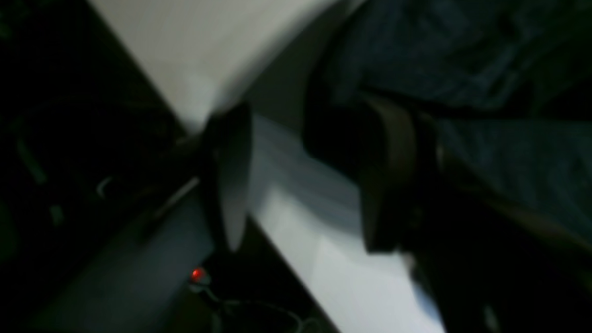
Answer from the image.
**Question:** How far into the scene is the heaped fabric at pixel (x=508, y=49), counting from the camera? Round it.
**Answer:** 0.15 m.

**Question:** How far away from the viewer does point (x=395, y=320) sit? Round it.
**Answer:** 0.16 m.

**Question:** distance from camera to point (x=356, y=248)? Round it.
**Answer:** 0.15 m.

